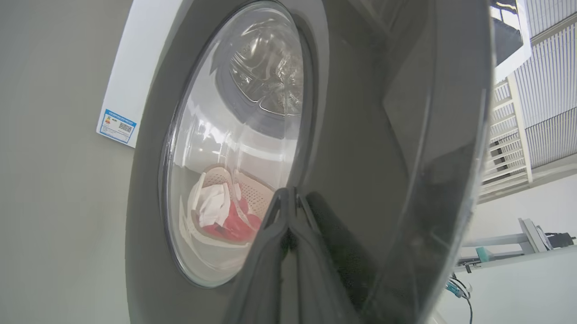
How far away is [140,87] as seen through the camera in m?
0.48

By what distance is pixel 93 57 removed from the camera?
63.1 cm
